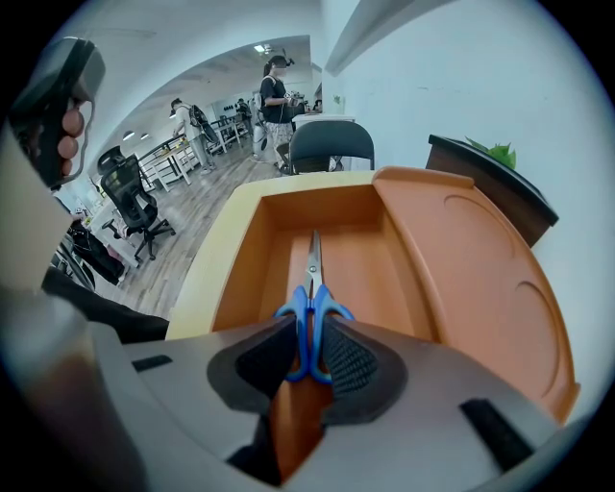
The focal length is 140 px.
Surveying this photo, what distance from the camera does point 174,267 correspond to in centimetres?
102.9

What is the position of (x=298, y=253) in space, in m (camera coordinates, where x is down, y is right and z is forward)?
(0.010, -0.012, 0.164)

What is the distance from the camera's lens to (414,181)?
0.124 meters

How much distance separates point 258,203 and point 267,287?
0.088m

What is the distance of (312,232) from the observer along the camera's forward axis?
180mm

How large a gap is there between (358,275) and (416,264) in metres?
0.067

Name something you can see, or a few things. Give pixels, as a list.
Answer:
- orange container [452, 259]
- small green plant [502, 154]

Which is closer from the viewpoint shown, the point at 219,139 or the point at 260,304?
the point at 260,304

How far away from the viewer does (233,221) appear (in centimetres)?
23.4

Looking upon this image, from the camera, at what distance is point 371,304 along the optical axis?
12.0cm

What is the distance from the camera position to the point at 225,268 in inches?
6.77

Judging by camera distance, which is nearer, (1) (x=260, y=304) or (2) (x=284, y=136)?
(1) (x=260, y=304)

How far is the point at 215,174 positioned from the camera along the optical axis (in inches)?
91.62

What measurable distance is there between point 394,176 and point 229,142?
5327 millimetres

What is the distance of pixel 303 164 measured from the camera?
101.6cm

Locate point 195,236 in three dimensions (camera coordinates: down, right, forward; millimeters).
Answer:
(-74, -1154, 1262)

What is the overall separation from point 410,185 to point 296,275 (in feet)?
0.482

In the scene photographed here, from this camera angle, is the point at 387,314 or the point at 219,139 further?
the point at 219,139
